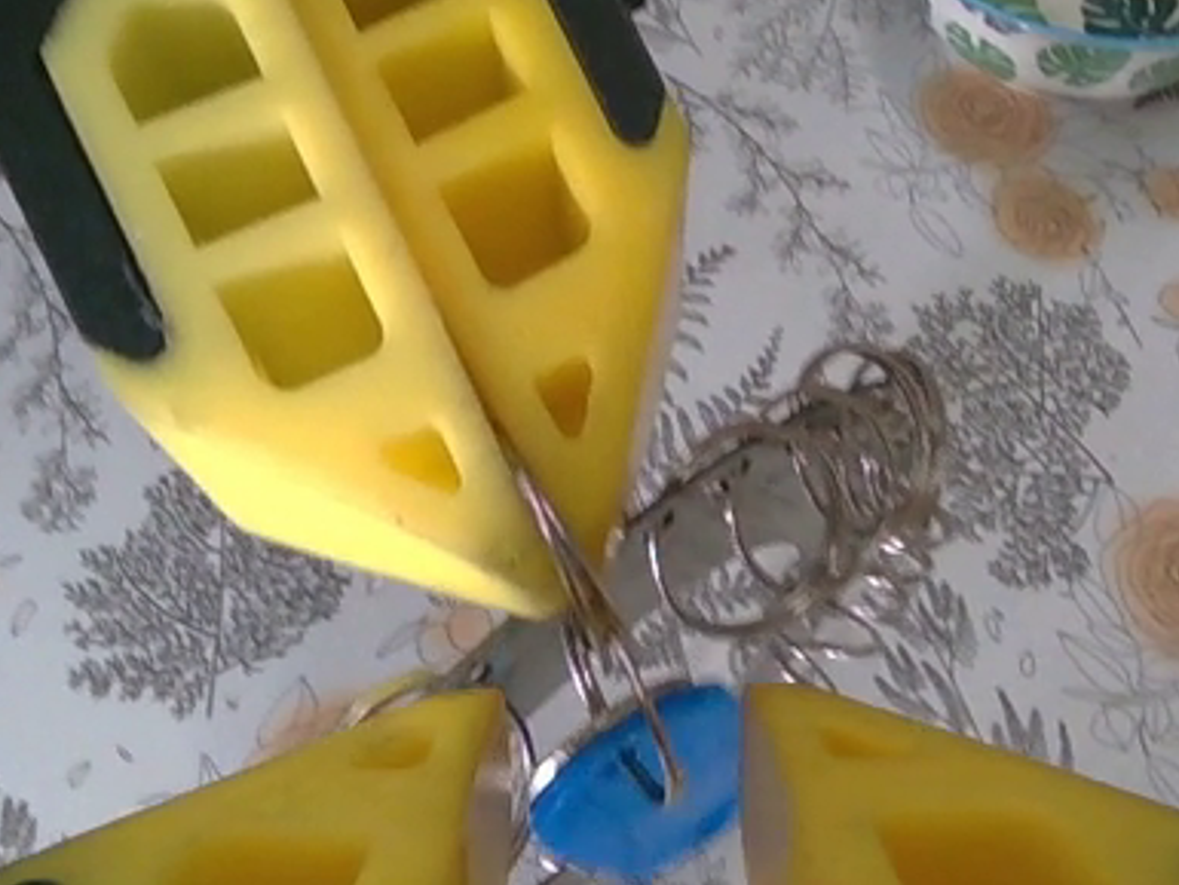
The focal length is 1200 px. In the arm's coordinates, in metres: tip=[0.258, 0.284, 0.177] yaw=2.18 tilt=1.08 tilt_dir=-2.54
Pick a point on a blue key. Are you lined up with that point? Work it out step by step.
Blue key: at (620, 819)
Spot straight below the gripper: (625, 783)
Offset right in the picture ≈ 0.000 m
Offset up in the picture ≈ -0.002 m
Picture right, in the arm's axes = (cos(yaw), sin(yaw)) = (cos(2.18), sin(2.18)) = (-0.572, 0.820)
Picture up, in the arm's axes = (-sin(yaw), cos(yaw)) = (-0.820, -0.572)
Move = offset right × picture right + offset up × picture up = 0.000 × (-0.572, 0.820) + (-0.002) × (-0.820, -0.572) = (0.002, 0.001) m
New position = tip + move = (0.258, 0.284) + (0.002, 0.001) = (0.260, 0.285) m
Length of the move = √(0.002² + 0.001²) = 0.002 m
Lined up (within 0.02 m)? 0.002 < 0.02, so yes
